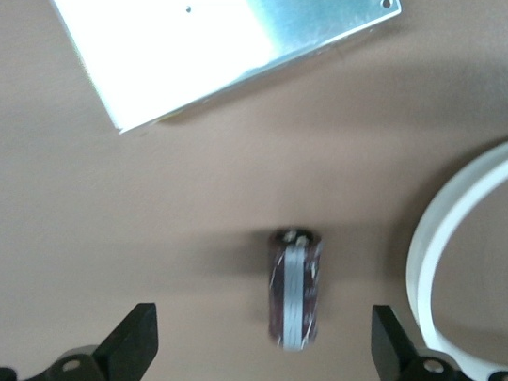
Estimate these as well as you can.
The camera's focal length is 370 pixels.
Query: For the electrolytic capacitor at column 293, row 287, what's the left/right correction for the gripper? A rough figure will do. Tell me briefly.
Result: 14 millimetres to the right or so.
Query: from the fingertips, is the silver plate at column 217, row 23 under 80 millimetres away
Result: No.
Query: In the gripper's frame of reference, is the electrolytic capacitor at column 293, row 287 up or down from the jaws' axis, and how much? A rough figure will do. Tell me briefly.
Result: The electrolytic capacitor at column 293, row 287 is 7 millimetres up.
Query: fingertips to the electrolytic capacitor at column 293, row 287, forward component along the approach axis only? A rough figure will do. Tell me briefly.
Result: Looks like 27 millimetres.
